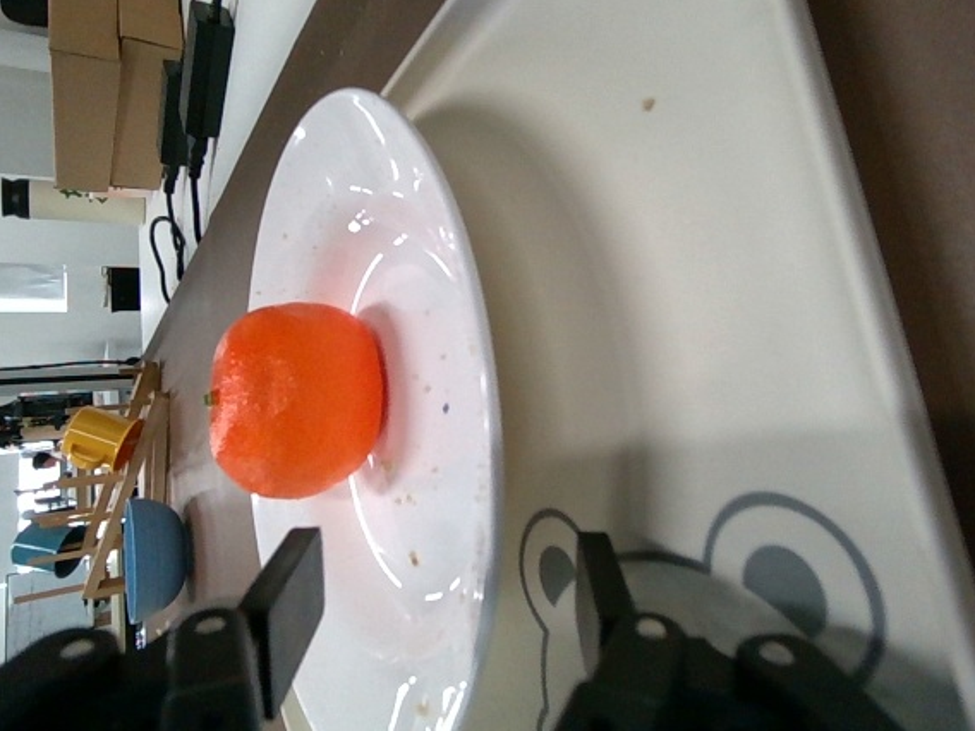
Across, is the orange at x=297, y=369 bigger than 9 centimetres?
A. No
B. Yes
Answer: A
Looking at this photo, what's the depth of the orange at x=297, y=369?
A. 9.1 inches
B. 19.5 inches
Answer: A
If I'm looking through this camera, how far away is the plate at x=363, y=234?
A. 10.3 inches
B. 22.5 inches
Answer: A
